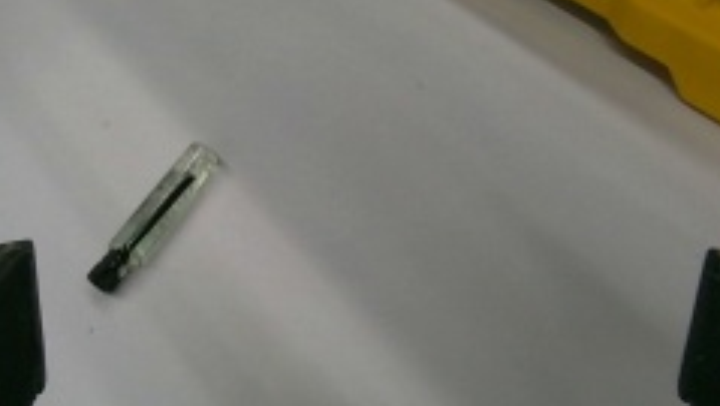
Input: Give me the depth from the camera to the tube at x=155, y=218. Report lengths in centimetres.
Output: I'd say 18.8 cm.
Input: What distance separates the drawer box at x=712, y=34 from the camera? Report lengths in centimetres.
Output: The camera is 19.4 cm from the drawer box at x=712, y=34.
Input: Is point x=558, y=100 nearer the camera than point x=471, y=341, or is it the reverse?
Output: Point x=471, y=341, it seems.
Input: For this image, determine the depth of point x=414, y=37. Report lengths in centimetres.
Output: Close to 23.2 cm.
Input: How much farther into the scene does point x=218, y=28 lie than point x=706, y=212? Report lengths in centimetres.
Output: That's about 5.0 cm.
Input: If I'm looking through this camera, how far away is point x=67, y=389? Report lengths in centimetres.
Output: I'd estimate 16.5 cm.
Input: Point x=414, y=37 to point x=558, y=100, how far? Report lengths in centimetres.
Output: 5.4 cm or so.
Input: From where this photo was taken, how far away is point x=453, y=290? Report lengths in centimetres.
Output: Close to 17.8 cm.
